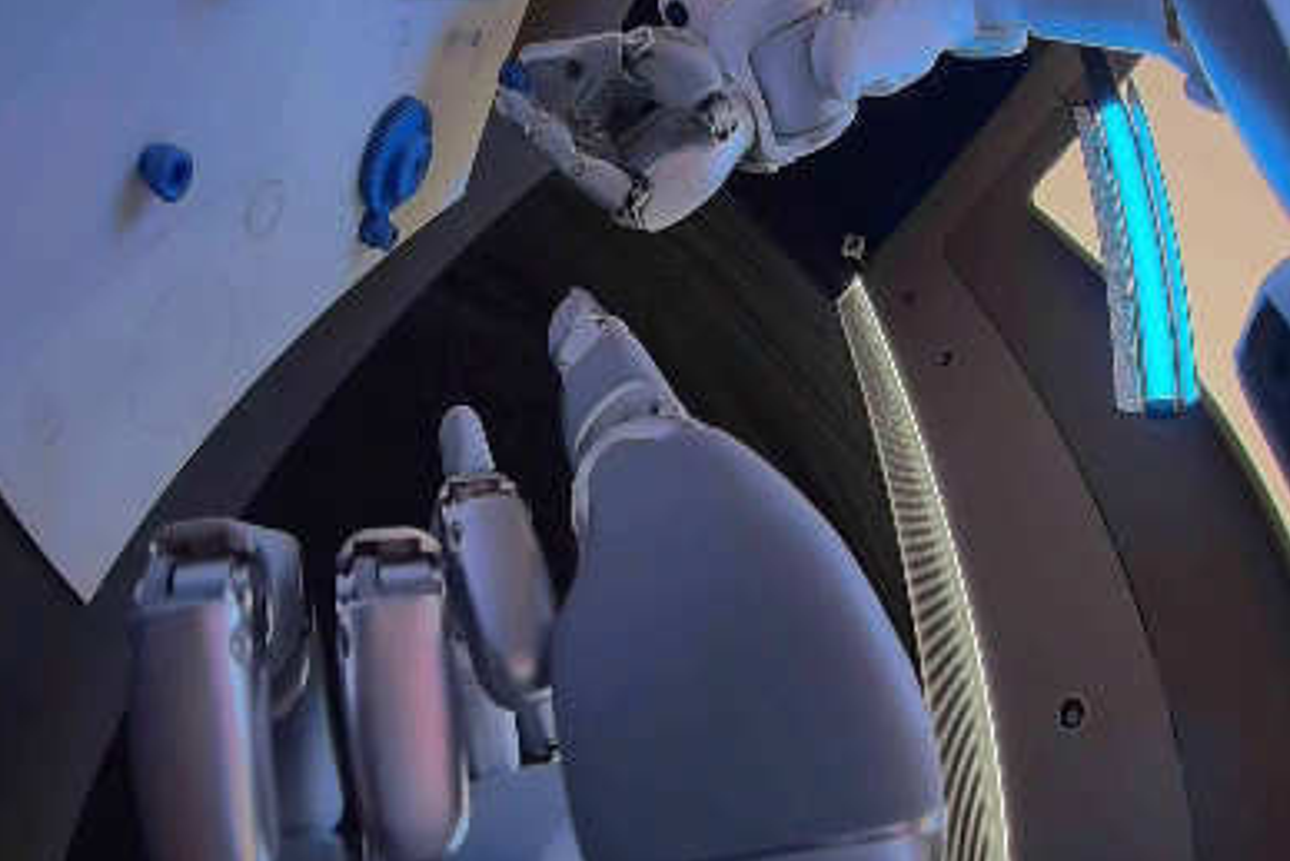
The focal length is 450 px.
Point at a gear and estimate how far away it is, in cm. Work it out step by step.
Location: (397, 154)
Edge pixels: (359, 240), (421, 104)
Size in pixels = sqrt((421 - 359)^2 + (240 - 104)^2) = 149 px
Physical size ≈ 7.8 cm
Depth = focal length * physical size / size in pixels = 450 * 7.8 / 149 = 23.6 cm
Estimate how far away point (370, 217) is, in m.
0.241
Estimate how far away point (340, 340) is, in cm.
30.8
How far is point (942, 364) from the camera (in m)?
1.889
